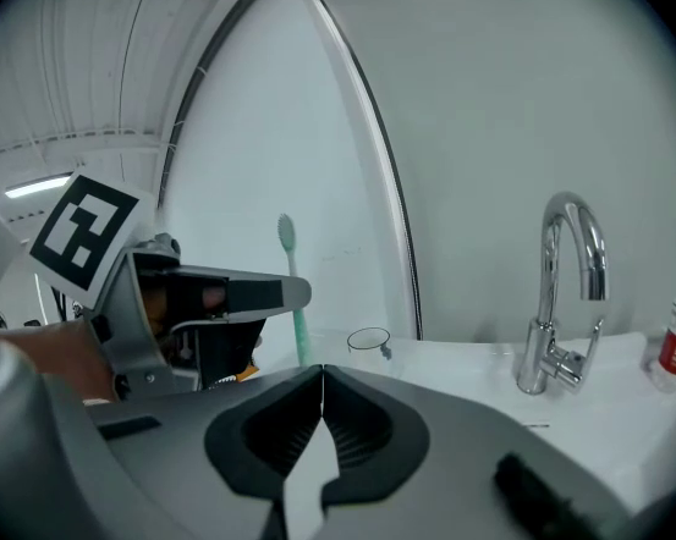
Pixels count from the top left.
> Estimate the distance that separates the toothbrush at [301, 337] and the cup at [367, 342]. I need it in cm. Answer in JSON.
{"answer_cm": 21.3}
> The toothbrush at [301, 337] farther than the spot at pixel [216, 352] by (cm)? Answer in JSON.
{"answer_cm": 5.2}
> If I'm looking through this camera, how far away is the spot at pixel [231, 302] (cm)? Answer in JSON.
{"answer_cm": 9.8}
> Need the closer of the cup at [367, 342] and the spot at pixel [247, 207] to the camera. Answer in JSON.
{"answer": "cup at [367, 342]"}
